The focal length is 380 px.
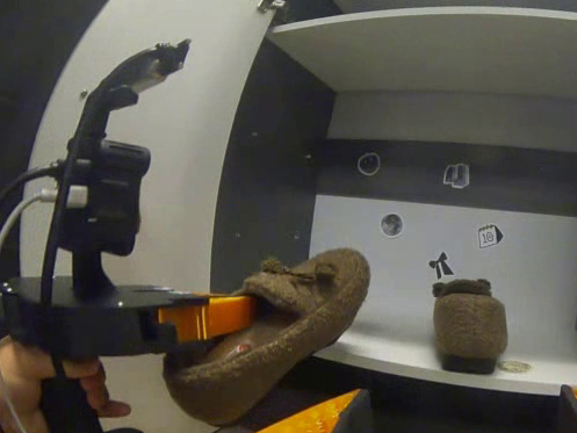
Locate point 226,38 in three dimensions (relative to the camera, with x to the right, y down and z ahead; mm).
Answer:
(-111, -256, 442)

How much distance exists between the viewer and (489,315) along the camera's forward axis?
289 mm

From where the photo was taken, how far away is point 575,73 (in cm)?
38.0

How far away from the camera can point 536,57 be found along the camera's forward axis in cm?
38.1

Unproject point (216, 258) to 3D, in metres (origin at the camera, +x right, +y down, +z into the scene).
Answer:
(-0.100, 0.059, 0.495)

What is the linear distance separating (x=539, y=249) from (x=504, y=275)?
2.98 inches

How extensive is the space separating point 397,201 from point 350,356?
1.146 ft

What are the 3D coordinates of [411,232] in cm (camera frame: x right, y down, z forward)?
(20.6, 3.1, 59.5)

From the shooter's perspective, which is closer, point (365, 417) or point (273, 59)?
point (365, 417)

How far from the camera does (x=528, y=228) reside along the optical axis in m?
0.486

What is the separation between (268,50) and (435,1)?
305 millimetres

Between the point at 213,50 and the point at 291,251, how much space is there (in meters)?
0.392

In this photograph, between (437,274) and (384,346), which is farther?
(437,274)

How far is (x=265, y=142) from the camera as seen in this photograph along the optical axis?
1.830ft

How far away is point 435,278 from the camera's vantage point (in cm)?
56.2

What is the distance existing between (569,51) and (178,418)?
732mm

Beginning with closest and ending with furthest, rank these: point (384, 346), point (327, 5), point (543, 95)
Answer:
point (384, 346), point (543, 95), point (327, 5)

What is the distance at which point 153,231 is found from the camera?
0.405 meters

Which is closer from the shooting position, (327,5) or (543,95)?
(543,95)

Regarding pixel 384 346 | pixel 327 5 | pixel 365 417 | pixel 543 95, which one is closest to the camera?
pixel 365 417

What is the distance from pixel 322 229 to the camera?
692mm

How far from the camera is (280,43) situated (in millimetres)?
528

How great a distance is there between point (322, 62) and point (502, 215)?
1.373 feet
